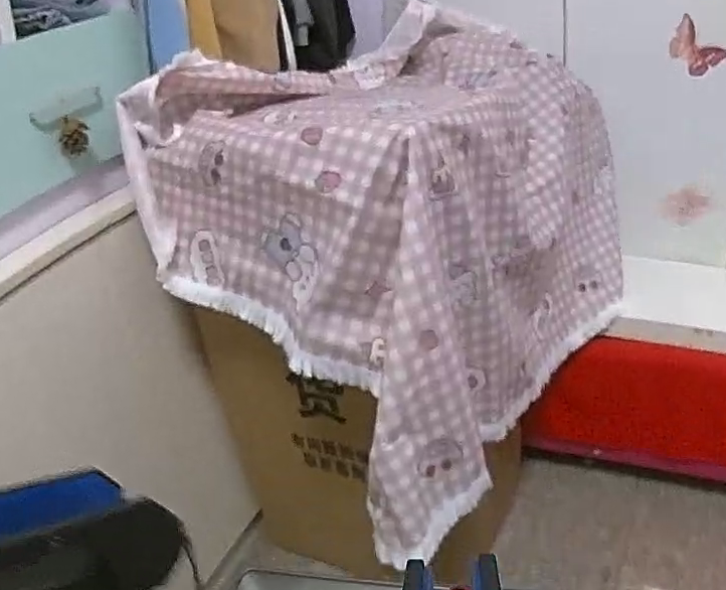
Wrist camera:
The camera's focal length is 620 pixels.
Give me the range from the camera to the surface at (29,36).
About 77.1cm from the camera.
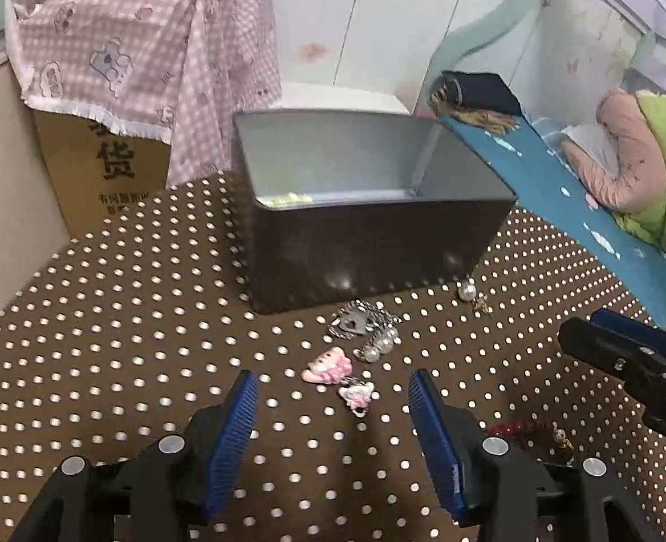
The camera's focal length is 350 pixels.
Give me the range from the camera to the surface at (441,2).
About 106.5cm from the camera.
